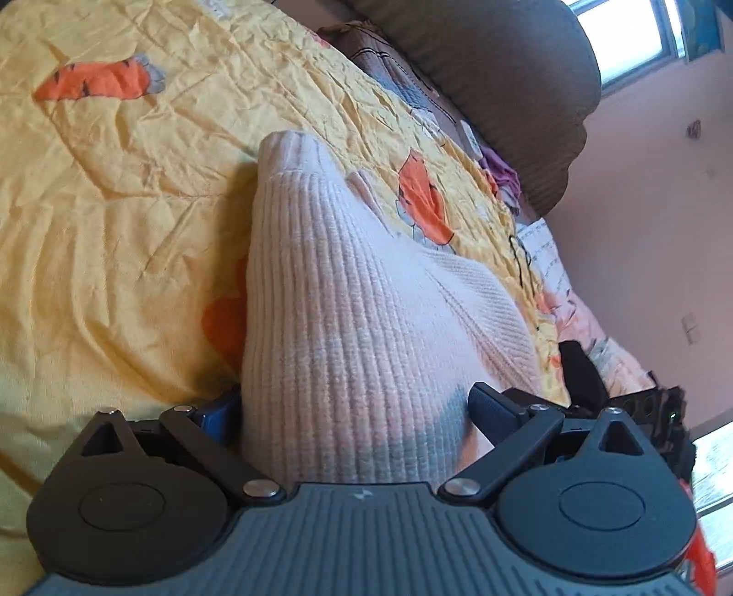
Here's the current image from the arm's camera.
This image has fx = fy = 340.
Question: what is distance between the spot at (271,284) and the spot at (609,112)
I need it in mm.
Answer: 2073

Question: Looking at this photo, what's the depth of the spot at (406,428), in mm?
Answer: 104

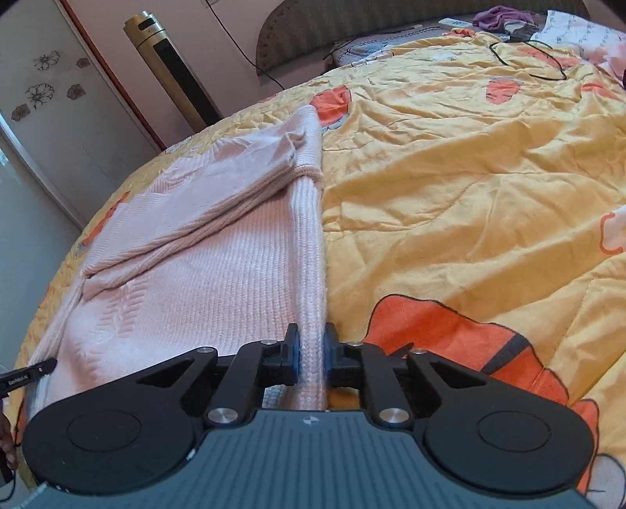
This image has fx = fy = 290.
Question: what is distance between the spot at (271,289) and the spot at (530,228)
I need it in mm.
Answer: 169

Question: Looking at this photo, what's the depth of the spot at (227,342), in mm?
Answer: 182

